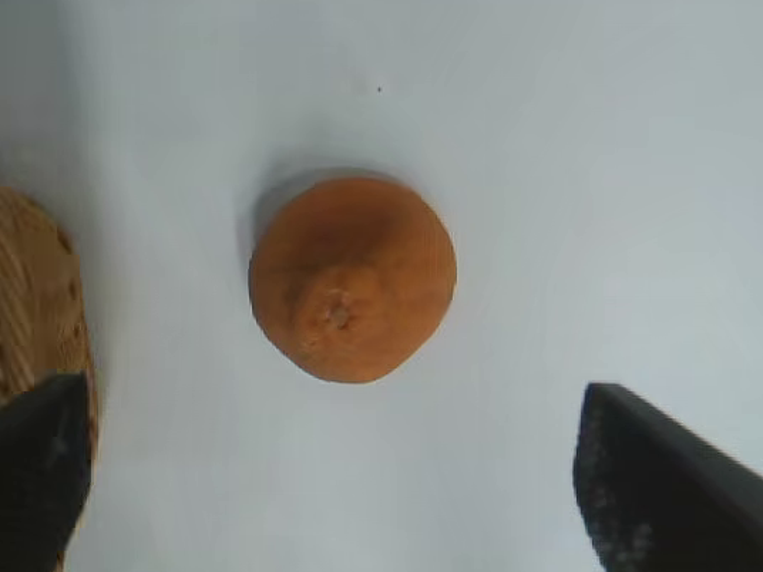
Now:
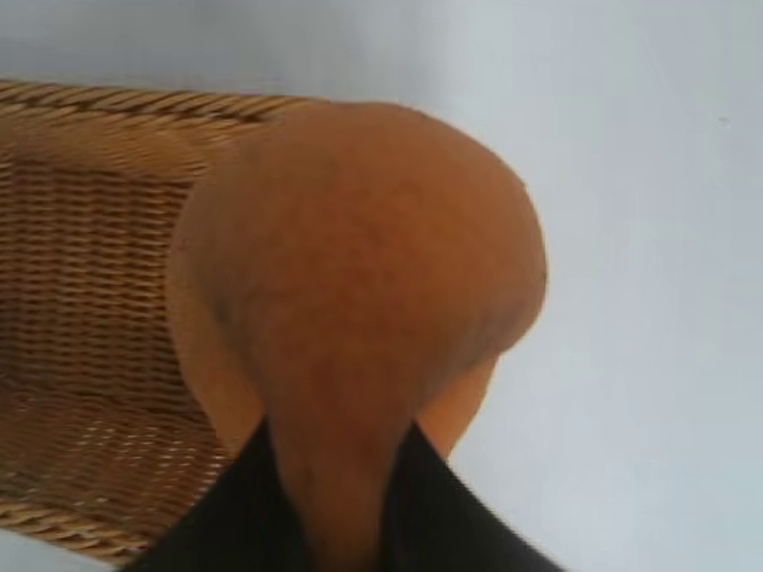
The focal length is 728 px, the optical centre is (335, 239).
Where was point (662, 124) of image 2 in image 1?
[290, 85]
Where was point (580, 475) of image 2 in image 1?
[294, 425]
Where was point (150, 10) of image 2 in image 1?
out of view
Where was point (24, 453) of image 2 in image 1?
out of view
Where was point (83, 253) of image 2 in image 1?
out of view
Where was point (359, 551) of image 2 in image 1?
on the gripper
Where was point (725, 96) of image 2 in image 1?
[337, 47]
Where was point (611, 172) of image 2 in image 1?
[257, 140]
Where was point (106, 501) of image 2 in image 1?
out of view
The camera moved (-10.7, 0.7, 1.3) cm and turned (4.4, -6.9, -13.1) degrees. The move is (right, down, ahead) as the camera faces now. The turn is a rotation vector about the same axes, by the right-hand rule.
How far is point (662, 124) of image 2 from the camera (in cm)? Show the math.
Match in image 1: (290, 85)
Lens distortion: small
With the camera's turn undone = (290, 85) rotated by (-4.4, 6.9, 13.1) degrees = (406, 146)
Parallax in x = 406 - 662 = -256 px
Pixels from centre = 406 - 335 = 71 px
Depth = (focal length × move right - pixels from centre × move ahead) / parallax = (728 × (-10.7) - 71 × 1.3) / (-256) = (-7789.6 - 92.3) / (-256) = -7881.9 / (-256) = 30.8 cm
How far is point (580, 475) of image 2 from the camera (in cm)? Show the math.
Match in image 1: (294, 425)
Lens distortion: small
With the camera's turn undone = (294, 425) rotated by (-4.4, 6.9, 13.1) degrees = (333, 480)
Parallax in x = 333 - 580 = -247 px
Pixels from centre = 333 - 335 = -2 px
Depth = (focal length × move right - pixels from centre × move ahead) / parallax = (728 × (-10.7) - (-2) × 1.3) / (-247) = (-7789.6 - (-2.6)) / (-247) = -7787 / (-247) = 31.5 cm
